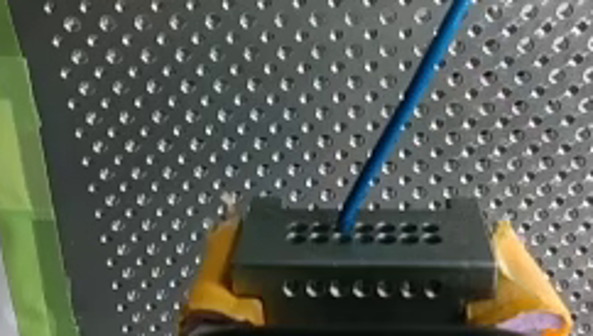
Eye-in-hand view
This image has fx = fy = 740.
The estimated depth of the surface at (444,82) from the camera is 17.1 inches.
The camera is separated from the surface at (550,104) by 17.4 inches.
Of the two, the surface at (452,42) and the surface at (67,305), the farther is the surface at (67,305).
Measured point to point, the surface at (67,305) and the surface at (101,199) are 3.8 inches apart.
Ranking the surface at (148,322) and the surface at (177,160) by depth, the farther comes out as the surface at (148,322).
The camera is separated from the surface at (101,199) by 19.4 inches.
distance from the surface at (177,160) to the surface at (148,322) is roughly 5.5 inches
